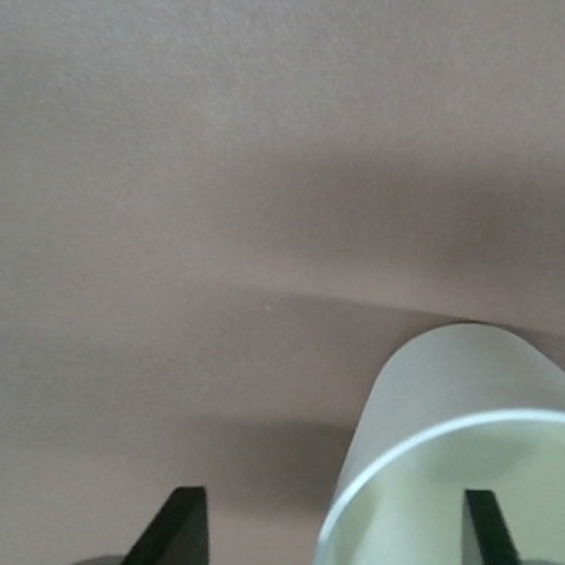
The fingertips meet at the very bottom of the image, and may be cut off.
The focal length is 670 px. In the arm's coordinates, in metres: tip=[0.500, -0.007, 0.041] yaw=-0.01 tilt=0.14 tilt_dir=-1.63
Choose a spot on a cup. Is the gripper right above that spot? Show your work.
Cup: at (467, 408)
Going straight down, the gripper lands at: (332, 543)
Offset right in the picture ≈ 0.029 m
Offset up in the picture ≈ 0.048 m
Picture right, in the arm's axes = (cos(yaw), sin(yaw)) = (cos(-0.01), sin(-0.01)) = (1.000, -0.010)
Picture up, in the arm's axes = (-sin(yaw), cos(yaw)) = (0.010, 1.000)
Move = offset right × picture right + offset up × picture up = 0.029 × (1.000, -0.010) + 0.048 × (0.010, 1.000) = (0.029, 0.048) m
New position = tip + move = (0.500, -0.007) + (0.029, 0.048) = (0.529, 0.041) m
Length of the move = √(0.029² + 0.048²) = 0.056 m
Lined up (within 0.02 m)? 0.056 ≥ 0.02, so no
